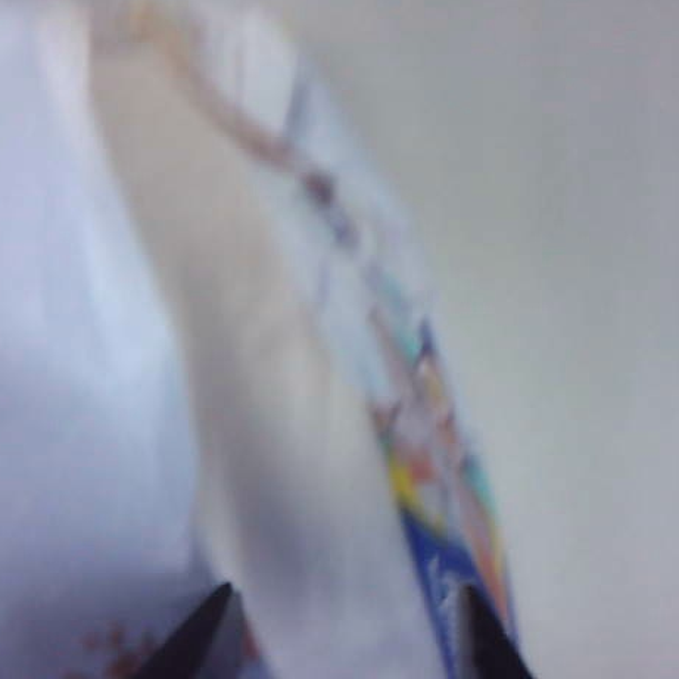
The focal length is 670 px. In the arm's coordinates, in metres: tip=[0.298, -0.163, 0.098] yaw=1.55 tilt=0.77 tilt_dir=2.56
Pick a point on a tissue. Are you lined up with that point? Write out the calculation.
Tissue: pixel (254, 414)
Going straight down, the gripper lands at: (233, 517)
Error right in the picture ≈ 0.004 m
Error up in the picture ≈ 0.024 m
Picture right, in the arm's axes = (cos(yaw), sin(yaw)) = (cos(1.55), sin(1.55)) = (0.021, 1.000)
Picture up, in the arm's axes = (-sin(yaw), cos(yaw)) = (-1.000, 0.021)
Move = error right * picture right + error up * picture up = 0.004 * (0.021, 1.000) + 0.024 * (-1.000, 0.021) = (-0.024, 0.005) m
New position = tip + move = (0.298, -0.163) + (-0.024, 0.005) = (0.274, -0.158) m
Length of the move = sqrt((-0.024)^2 + 0.005^2) = 0.025 m
Lined up (within 0.02 m)? 0.025 >= 0.02, so no
